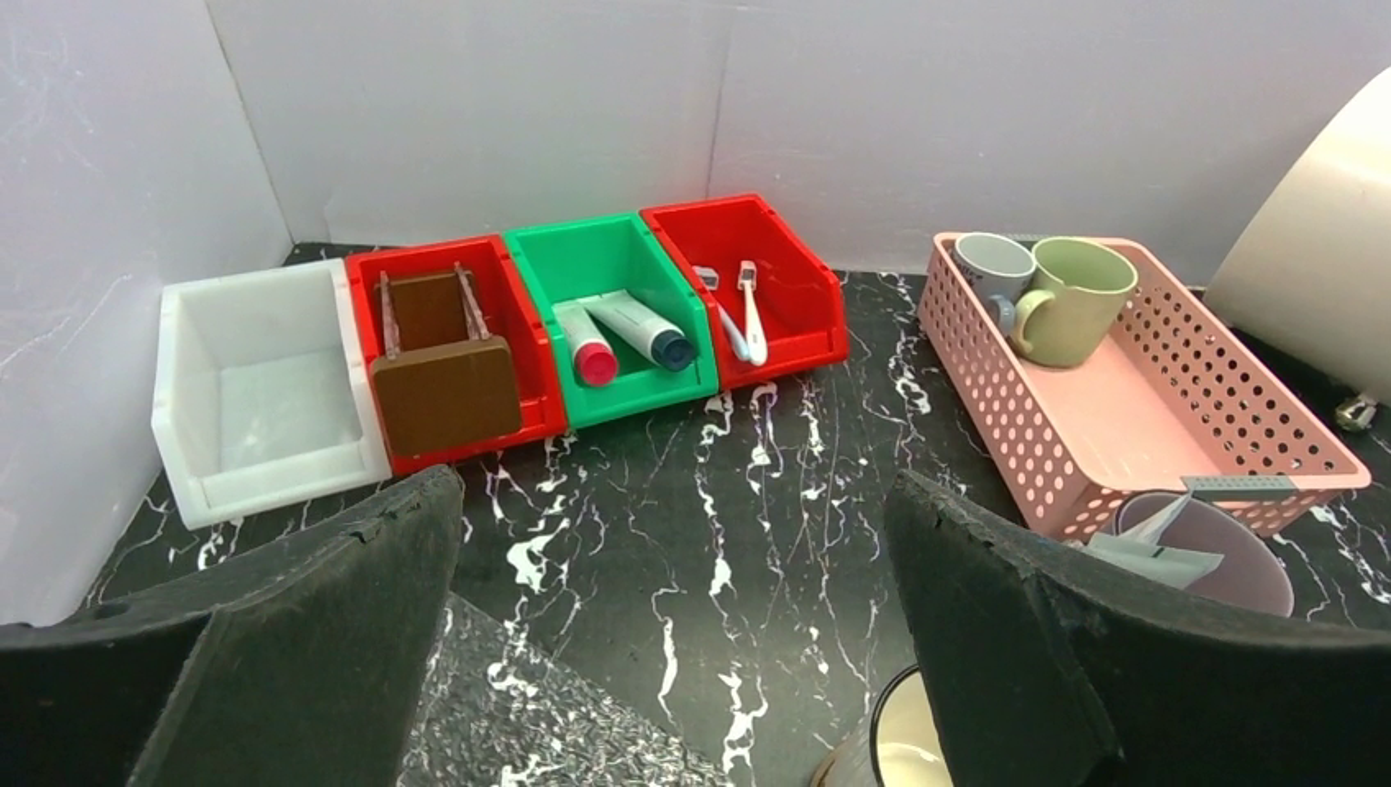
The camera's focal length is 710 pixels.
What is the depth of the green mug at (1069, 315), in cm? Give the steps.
True size ≈ 11.7 cm
Edge pixels: (1055, 365), (1092, 241)
Apparent size = √((1092 - 1055)² + (365 - 241)²) = 129 px
Distance = focal length × true size / apparent size = 710 × 11.7 / 129 = 64.4 cm
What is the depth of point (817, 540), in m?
0.49
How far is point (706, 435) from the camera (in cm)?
55.0
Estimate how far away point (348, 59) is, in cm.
57.9
